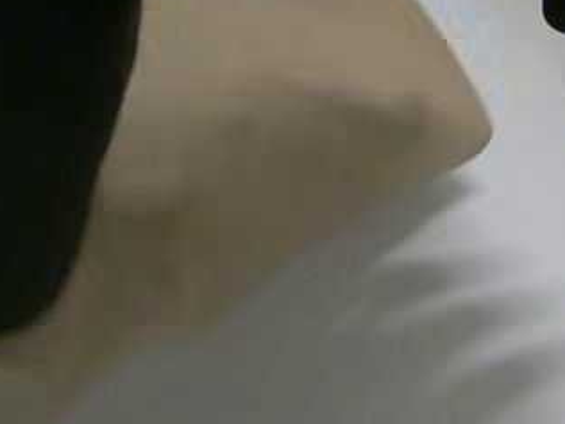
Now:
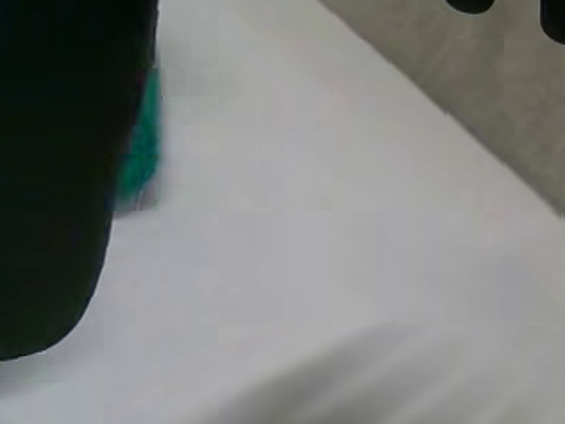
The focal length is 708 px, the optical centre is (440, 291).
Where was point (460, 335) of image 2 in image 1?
out of view
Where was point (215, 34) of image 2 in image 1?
[444, 17]
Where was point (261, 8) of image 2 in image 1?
out of view
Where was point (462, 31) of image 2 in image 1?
out of view
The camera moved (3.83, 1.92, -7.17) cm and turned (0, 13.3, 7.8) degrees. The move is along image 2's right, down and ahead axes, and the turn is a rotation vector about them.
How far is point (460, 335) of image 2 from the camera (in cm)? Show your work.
Same point in image 1: out of view, so can't triangulate
Depth by eye ≈ 38.9 cm
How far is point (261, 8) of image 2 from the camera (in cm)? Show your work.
Same point in image 1: out of view, so can't triangulate
Depth by eye ≈ 60.7 cm
